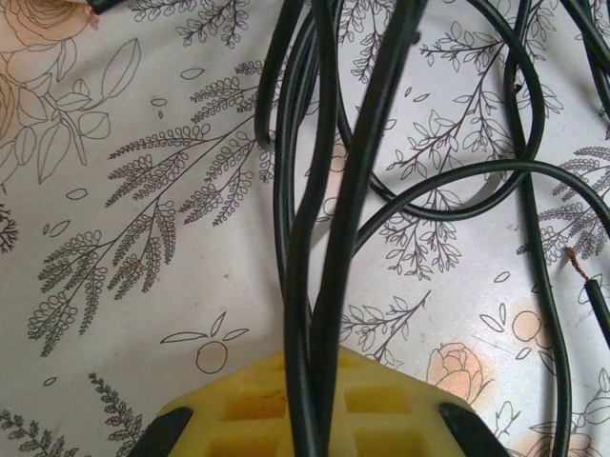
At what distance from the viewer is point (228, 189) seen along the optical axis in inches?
4.12

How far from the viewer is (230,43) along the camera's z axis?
4.42 inches

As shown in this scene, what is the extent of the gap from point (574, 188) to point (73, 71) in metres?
0.15

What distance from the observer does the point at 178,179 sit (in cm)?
10.4

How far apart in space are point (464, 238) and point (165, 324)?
3.40 inches

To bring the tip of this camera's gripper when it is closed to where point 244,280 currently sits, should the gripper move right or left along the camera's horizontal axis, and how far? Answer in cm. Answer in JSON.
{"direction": "left", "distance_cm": 1.9}

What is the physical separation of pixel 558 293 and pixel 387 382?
0.220ft

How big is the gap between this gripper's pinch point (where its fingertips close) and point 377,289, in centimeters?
2.6

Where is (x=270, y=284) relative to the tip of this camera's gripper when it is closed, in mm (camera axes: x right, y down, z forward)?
(-12, -19, 7)

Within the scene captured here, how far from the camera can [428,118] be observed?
0.11 meters

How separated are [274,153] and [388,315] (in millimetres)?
56

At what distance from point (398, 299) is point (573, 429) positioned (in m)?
0.06

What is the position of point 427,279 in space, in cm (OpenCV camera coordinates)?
(3.3, 1.4, 10.4)

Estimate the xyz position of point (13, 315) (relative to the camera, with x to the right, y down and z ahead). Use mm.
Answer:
(-76, 22, 95)

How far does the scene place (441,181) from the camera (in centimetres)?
10.5

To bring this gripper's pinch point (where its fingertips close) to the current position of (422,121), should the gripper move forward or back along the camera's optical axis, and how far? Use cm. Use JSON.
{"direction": "forward", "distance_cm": 1.9}

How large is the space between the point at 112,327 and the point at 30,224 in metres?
0.04

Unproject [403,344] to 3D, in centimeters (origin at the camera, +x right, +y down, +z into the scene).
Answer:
(2.6, 3.1, 10.1)

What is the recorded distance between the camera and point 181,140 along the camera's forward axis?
4.18 inches

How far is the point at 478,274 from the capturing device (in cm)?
10.5

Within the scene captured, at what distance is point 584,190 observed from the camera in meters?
0.11

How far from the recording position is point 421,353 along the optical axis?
0.10m
